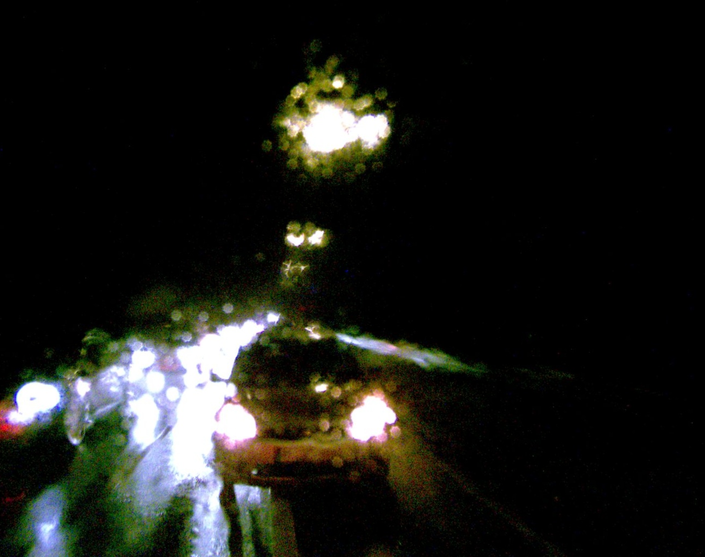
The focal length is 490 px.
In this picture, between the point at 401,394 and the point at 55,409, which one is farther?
the point at 401,394

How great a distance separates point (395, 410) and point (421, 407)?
0.44 meters

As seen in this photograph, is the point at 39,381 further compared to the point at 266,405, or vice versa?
the point at 39,381

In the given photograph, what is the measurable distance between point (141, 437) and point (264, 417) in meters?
3.64

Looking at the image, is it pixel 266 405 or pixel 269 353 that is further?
pixel 269 353

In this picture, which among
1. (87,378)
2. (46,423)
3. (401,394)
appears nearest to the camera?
(46,423)

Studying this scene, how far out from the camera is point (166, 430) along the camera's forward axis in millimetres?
7267

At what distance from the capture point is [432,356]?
35.8 feet

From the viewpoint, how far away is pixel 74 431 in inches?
225

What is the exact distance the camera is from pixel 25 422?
5.10 meters

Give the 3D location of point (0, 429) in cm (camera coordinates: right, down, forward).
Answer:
(-399, 170, 488)

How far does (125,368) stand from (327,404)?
531cm

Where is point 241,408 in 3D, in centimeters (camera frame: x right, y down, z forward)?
(-103, 122, 446)

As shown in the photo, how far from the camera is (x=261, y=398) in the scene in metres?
4.51

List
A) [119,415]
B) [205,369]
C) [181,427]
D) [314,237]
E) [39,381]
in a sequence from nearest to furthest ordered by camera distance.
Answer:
1. [39,381]
2. [181,427]
3. [119,415]
4. [205,369]
5. [314,237]

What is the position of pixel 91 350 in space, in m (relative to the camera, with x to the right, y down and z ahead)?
(-4.07, 1.11, 7.10)

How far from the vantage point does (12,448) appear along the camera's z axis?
190 inches

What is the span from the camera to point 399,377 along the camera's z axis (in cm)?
1266

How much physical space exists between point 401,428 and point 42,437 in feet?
16.3

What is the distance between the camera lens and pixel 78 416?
5.95m

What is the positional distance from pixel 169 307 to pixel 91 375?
2226 millimetres

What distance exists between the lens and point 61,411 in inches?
214

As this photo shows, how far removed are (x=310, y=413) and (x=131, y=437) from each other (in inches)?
159
